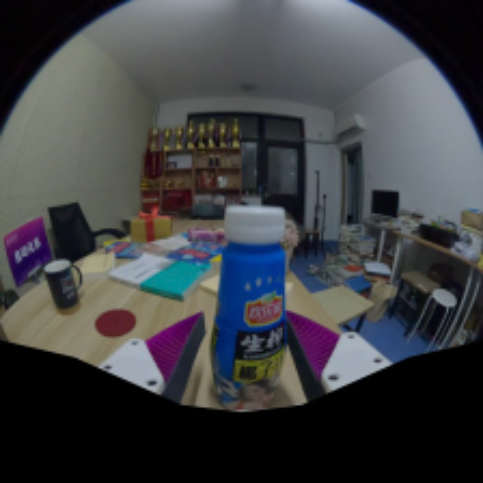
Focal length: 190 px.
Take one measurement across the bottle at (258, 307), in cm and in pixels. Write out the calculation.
Real span ≈ 3.9 cm
Endpoints: (218, 307), (283, 307)
Span in pixels = 283 - 218 = 65 px
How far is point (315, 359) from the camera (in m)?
0.078
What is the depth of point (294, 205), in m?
3.523
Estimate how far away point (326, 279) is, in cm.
206.9
